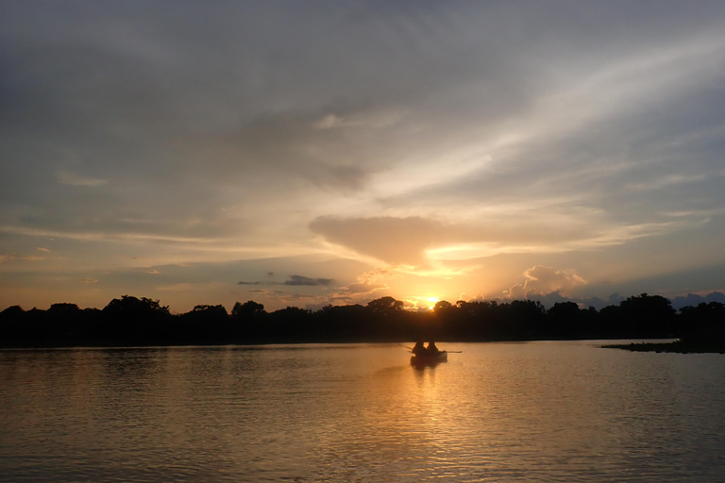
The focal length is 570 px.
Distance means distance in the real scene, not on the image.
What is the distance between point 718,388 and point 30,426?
1522 inches

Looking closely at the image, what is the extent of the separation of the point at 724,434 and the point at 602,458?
707 centimetres

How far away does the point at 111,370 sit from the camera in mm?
59438

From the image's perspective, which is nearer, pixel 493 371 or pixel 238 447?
pixel 238 447

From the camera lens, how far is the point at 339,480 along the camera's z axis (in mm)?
16125

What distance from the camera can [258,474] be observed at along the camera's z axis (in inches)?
666

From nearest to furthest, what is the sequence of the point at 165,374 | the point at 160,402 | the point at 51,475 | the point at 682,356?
1. the point at 51,475
2. the point at 160,402
3. the point at 165,374
4. the point at 682,356

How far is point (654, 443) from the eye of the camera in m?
20.5

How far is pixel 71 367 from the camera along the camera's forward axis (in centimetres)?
6312

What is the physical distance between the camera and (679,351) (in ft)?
236

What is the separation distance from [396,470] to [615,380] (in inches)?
1206

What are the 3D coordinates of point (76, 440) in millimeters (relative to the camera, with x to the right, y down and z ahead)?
(-11542, 8031, 22875)

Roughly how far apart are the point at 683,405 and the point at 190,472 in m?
25.1

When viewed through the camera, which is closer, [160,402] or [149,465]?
[149,465]

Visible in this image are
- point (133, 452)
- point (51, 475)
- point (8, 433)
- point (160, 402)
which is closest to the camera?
point (51, 475)

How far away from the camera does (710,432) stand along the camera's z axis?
73.1ft

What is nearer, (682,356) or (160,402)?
(160,402)

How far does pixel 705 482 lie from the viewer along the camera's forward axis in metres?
15.6

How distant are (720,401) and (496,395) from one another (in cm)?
1195

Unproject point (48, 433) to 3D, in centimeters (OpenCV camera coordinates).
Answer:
(-1345, 823, 2425)

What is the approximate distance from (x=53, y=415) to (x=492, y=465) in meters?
23.2

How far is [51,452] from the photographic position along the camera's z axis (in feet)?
67.6

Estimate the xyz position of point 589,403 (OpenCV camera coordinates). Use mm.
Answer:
(12354, 8810, 30797)
